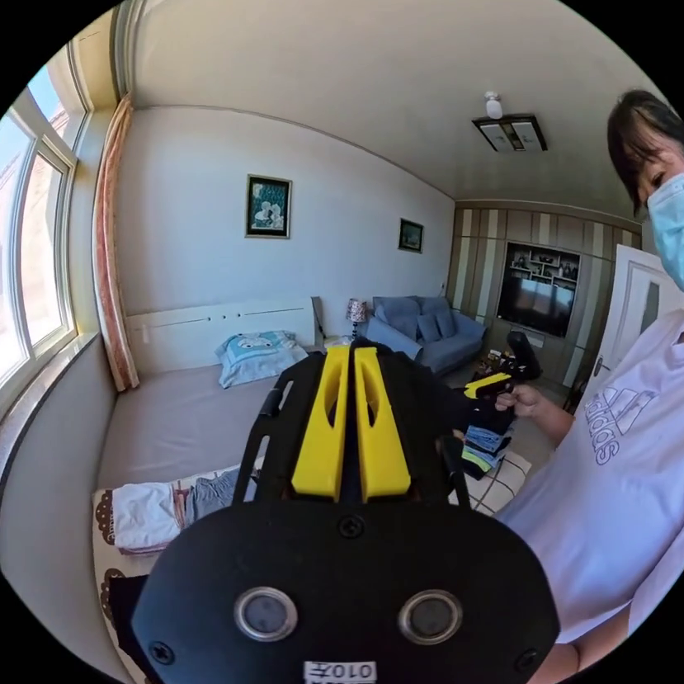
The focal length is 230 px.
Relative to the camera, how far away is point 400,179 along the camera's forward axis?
2.780 m

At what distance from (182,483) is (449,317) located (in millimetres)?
4093

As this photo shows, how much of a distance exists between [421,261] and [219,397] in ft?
11.115

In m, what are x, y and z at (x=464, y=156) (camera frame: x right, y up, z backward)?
(1.469, 2.237, -2.017)

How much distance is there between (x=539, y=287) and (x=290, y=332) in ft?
13.321

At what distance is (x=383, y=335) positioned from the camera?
2.661 meters

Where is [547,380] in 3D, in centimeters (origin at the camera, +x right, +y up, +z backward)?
(363.5, -65.0, -309.0)

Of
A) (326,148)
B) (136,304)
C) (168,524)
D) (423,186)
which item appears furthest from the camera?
(423,186)

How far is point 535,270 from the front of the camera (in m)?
3.058

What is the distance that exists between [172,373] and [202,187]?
5.417 ft

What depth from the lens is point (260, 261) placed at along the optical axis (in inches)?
82.22

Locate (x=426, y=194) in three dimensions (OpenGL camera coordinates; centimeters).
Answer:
(134.9, 238.3, -316.4)

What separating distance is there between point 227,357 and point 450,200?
441.8 cm

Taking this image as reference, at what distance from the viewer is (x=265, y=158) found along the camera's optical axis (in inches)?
69.93

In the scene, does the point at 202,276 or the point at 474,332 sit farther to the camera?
the point at 474,332

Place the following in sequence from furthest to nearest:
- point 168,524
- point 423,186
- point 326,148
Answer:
point 423,186 → point 326,148 → point 168,524

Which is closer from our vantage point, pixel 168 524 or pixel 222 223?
pixel 168 524

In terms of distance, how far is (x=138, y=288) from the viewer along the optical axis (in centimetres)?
147.1

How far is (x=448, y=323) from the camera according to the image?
3656 millimetres

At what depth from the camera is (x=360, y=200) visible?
253.4cm

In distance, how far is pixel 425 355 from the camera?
263.3cm

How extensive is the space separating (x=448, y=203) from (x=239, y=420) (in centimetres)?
458.2

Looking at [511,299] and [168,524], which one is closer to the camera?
[168,524]
